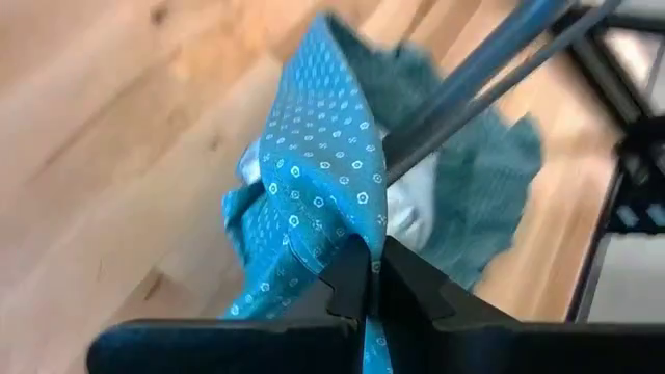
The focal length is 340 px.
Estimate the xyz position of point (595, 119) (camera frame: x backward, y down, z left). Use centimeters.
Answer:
(-48.8, -10.3, -38.4)

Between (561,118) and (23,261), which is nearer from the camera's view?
(23,261)

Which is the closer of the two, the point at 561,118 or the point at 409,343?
the point at 409,343

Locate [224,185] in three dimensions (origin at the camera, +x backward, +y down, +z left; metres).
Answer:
(-0.246, -0.003, 0.080)

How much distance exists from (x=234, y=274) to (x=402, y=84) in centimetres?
20.7

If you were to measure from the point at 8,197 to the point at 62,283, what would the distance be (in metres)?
0.057

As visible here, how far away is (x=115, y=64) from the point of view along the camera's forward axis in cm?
22.2

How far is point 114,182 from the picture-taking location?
21.5 centimetres

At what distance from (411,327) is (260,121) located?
0.741ft

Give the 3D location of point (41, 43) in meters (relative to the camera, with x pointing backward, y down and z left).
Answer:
(-0.206, -0.091, 0.181)

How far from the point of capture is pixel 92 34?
0.219 m

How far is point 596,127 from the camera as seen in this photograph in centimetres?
48.8

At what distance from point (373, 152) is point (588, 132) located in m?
0.513

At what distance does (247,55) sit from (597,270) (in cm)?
51.5

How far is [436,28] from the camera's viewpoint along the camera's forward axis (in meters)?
0.359

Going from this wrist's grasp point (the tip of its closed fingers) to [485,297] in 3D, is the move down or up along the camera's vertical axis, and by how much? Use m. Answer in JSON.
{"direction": "down", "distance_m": 0.094}

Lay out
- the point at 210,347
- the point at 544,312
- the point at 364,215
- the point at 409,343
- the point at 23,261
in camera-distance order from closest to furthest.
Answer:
the point at 210,347 → the point at 409,343 → the point at 364,215 → the point at 23,261 → the point at 544,312

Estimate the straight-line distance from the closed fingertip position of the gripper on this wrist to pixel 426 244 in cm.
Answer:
18.9

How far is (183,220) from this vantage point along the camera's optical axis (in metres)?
0.231

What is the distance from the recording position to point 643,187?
49.9cm

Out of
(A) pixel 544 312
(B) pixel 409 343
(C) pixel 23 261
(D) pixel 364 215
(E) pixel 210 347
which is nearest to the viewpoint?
(E) pixel 210 347

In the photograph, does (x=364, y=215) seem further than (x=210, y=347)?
Yes

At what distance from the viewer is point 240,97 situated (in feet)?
0.848

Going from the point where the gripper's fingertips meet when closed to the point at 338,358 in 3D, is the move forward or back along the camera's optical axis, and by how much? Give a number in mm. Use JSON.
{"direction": "back", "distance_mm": 73}

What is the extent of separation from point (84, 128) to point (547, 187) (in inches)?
18.75

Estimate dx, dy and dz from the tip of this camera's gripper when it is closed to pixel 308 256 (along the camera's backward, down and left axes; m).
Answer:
(-0.004, 0.003, 0.019)

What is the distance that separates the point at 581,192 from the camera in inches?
17.86
